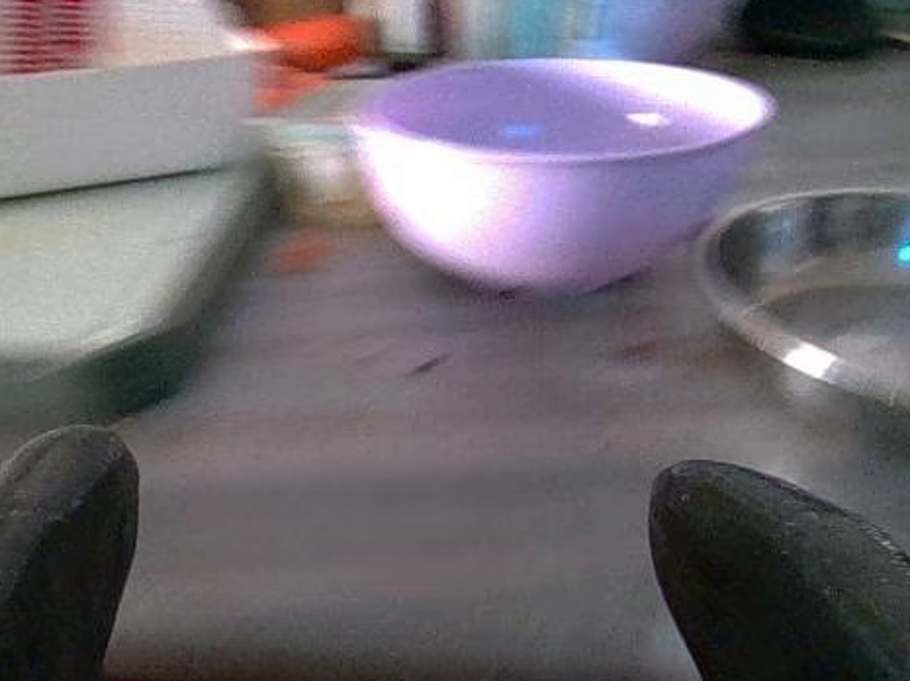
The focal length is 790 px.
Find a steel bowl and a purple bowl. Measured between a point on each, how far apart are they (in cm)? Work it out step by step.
Steel bowl: pixel (844, 282), depth ≈ 25.8 cm
Purple bowl: pixel (519, 173), depth ≈ 22.0 cm
Gap in the image plane ≈ 11.7 cm
Depth gap = 25.8 - 22.0 = 3.8 cm
Distance = sqrt(gap in the image plane^2 + depth gap^2) = sqrt(11.7^2 + 3.8^2) = 12.3 cm
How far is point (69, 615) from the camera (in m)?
0.08
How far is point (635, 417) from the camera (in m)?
0.22
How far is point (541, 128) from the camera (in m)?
0.31
